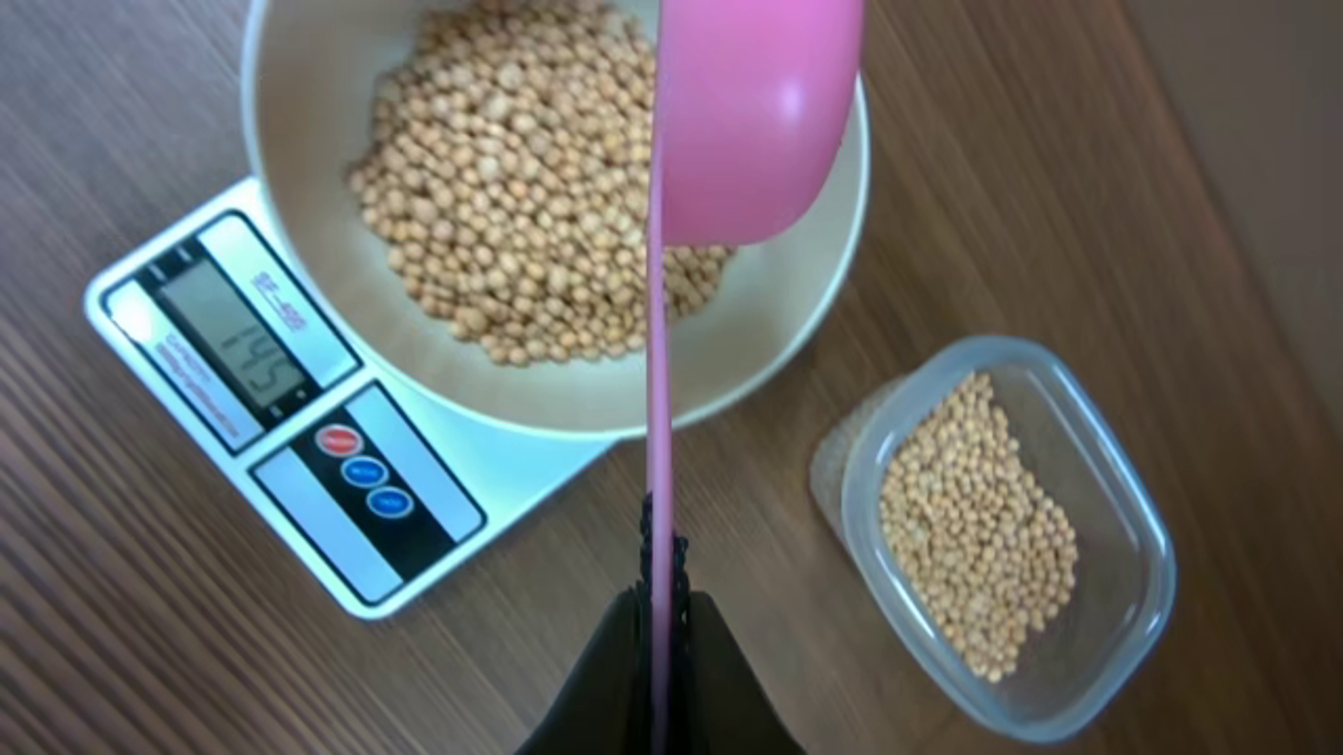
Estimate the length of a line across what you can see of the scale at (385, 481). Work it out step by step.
Actual size ~ 15.3 cm
Edge pixels: (194, 212), (490, 541)
Size in pixels = sqrt((490 - 194)**2 + (541 - 212)**2) = 443 px
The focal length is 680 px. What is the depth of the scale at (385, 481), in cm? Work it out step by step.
Distance = focal length * actual size / size in pixels = 680 * 15.3 / 443 = 23.5 cm
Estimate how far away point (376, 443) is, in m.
0.24
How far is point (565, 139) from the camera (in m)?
0.22
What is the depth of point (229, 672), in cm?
24.9
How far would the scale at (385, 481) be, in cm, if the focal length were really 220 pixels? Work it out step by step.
Distance = focal length * actual size / size in pixels = 220 * 15.3 / 443 = 7.6 cm
